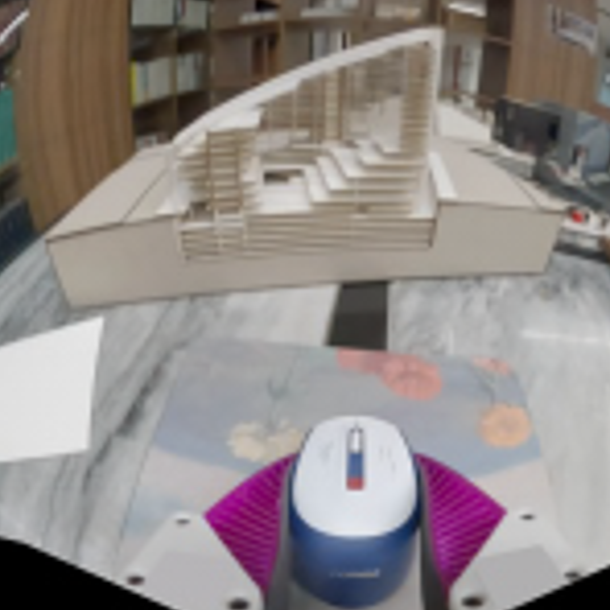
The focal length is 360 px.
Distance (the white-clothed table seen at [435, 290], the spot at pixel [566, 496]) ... no white-clothed table in view
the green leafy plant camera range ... not in the image
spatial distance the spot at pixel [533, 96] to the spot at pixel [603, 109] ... 4.891 meters
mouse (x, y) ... [344, 500]
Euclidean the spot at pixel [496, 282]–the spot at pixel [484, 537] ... 0.328 meters
